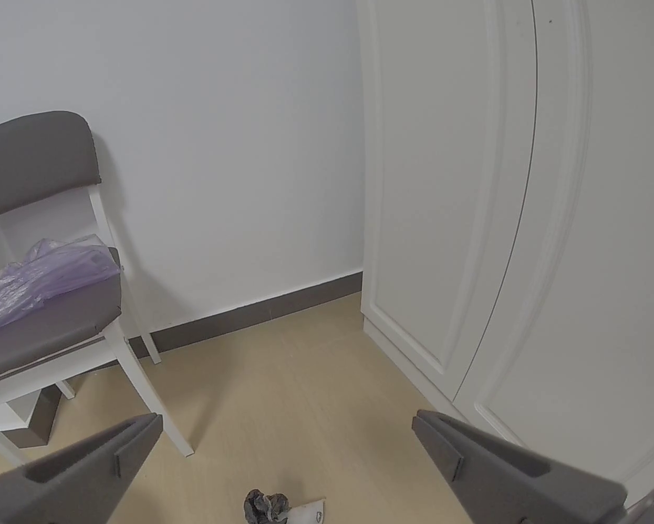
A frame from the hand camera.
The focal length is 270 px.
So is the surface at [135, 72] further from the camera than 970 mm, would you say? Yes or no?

No

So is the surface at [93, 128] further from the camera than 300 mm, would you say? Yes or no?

Yes

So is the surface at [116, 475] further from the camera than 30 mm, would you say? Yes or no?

Yes

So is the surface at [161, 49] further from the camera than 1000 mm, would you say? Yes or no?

No

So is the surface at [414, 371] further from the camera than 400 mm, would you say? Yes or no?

Yes

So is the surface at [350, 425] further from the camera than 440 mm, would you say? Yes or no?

Yes

